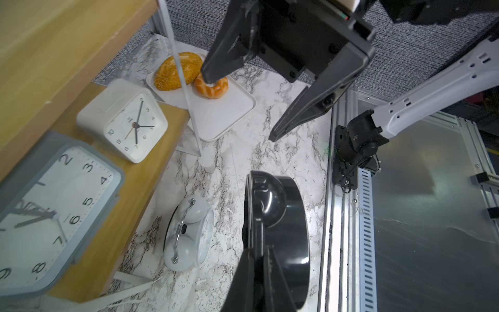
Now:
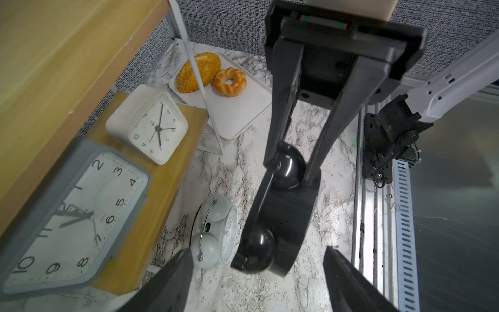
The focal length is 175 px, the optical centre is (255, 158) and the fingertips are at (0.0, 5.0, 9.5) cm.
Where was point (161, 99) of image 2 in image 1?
[141, 95]
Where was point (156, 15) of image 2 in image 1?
[145, 13]
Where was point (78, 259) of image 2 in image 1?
[34, 264]
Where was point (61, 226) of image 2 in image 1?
[16, 226]
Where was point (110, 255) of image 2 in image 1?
[72, 259]
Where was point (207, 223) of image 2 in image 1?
[183, 224]
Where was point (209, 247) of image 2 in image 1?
[185, 249]
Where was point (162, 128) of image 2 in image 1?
[140, 125]
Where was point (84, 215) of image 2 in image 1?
[45, 215]
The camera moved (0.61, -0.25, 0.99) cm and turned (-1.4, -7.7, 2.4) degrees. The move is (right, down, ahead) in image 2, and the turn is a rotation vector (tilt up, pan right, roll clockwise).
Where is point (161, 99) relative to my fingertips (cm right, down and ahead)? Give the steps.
Match in image 1: (141, 95)
Lens distortion: small
Without the rotation = (141, 95) rotated by (1.4, 7.7, -2.4) degrees = (169, 99)
Disparity in x = 169 - 161 = 8 px, too small to triangulate
Estimated depth ~ 24.8 cm
Right of the camera ~ -13.4 cm
Down from the camera ~ -7.9 cm
Offset = (right, down, depth) - fingertips = (-13.4, -7.9, 24.8) - (0.0, 5.0, 9.5) = (-13.4, -12.9, 15.3) cm
Would closing now pinch that exact spot? no
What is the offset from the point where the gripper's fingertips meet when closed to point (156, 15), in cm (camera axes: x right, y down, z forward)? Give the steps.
Match in image 1: (145, 13)
Lens distortion: small
Without the rotation = (145, 13) rotated by (1.4, 7.7, -2.4) degrees = (168, 21)
Disparity in x = 168 - 156 = 12 px
Pixels from centre = 168 - 255 = -87 px
Depth = (focal length * move right - pixels from centre * move ahead) / disparity = (175 * 0.61 - (-87) * 0.99) / 12 = (106.75 - (-86.13)) / 12 = 192.88 / 12 = 16.1 cm
Right of the camera ~ -9.1 cm
Down from the camera ~ -12.4 cm
Offset = (right, down, depth) - fingertips = (-9.1, -12.4, 16.1) - (0.0, 5.0, 9.5) = (-9.1, -17.4, 6.6) cm
Would closing now pinch that exact spot? no
